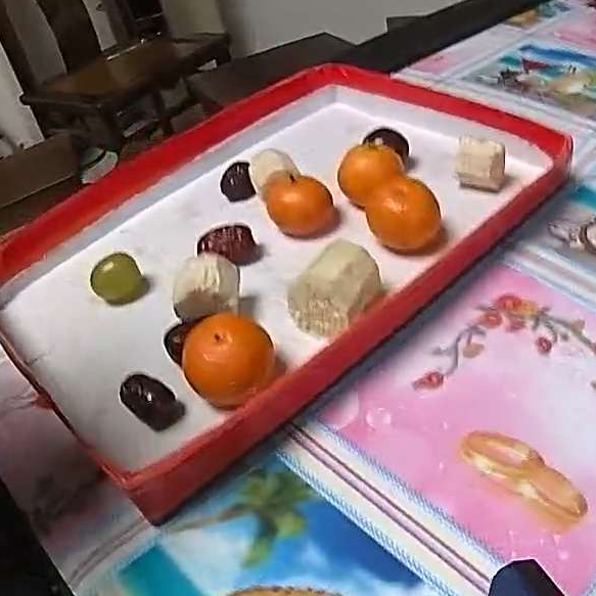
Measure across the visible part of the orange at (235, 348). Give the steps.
Real size ≈ 3.6 cm
Edge pixels: (194, 390), (259, 325)
Size in the image = √((259 - 194)² + (390 - 325)²) = 92 px
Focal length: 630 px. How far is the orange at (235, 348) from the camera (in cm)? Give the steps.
Distance = focal length · real size / size in the image = 630 · 3.6 / 92 = 24.7 cm
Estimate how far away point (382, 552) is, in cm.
20.4
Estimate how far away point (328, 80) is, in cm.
41.9
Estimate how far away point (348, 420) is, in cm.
24.3
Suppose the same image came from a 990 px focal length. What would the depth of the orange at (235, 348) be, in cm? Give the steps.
Distance = focal length · real size / size in the image = 990 · 3.6 / 92 = 38.7 cm
